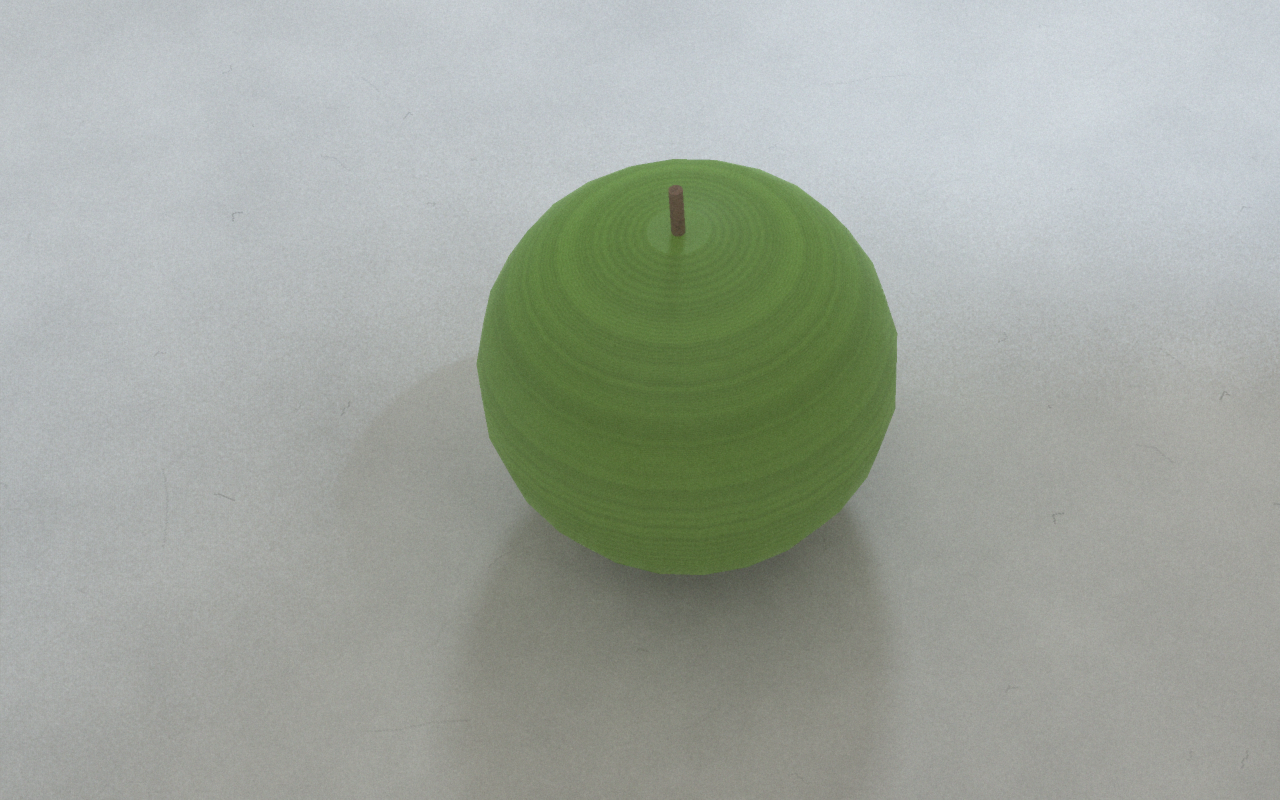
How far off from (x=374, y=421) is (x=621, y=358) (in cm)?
9.4

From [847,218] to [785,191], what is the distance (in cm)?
8.6

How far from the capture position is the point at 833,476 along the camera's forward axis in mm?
485

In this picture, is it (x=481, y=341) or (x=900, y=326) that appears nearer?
(x=481, y=341)

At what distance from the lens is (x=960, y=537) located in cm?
52.1

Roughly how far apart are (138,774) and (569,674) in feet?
0.262

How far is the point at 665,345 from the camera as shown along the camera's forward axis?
1.538 ft

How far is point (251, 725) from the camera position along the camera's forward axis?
0.502m

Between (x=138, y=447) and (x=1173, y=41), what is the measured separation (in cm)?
24.2

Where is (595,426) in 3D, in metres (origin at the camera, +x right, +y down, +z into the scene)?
(-0.008, 0.005, 0.473)

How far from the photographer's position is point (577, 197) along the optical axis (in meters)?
0.495

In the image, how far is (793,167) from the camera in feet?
1.928

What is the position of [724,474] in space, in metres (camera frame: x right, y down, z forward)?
(0.015, 0.013, 0.473)

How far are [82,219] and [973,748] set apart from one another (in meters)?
0.228

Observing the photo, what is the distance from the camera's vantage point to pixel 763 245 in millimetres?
478

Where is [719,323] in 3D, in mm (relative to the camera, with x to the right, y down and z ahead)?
(14, -13, 469)

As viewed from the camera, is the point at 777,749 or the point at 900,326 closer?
the point at 777,749

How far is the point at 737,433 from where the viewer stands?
470 millimetres

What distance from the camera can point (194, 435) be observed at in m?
0.549

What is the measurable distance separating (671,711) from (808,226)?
0.091 metres
